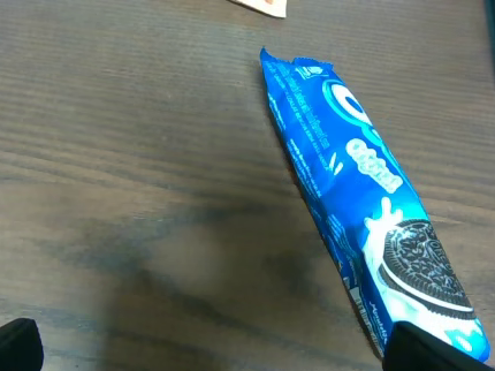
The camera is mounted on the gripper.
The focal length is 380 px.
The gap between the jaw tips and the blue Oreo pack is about 10.7 cm.
